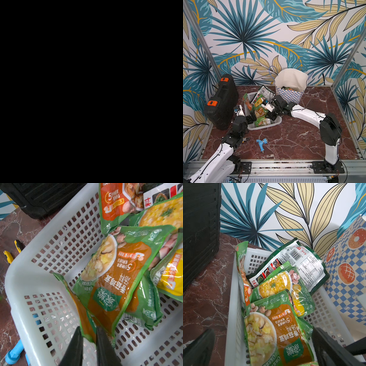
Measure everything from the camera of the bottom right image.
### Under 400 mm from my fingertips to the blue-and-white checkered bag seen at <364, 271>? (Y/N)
Y.

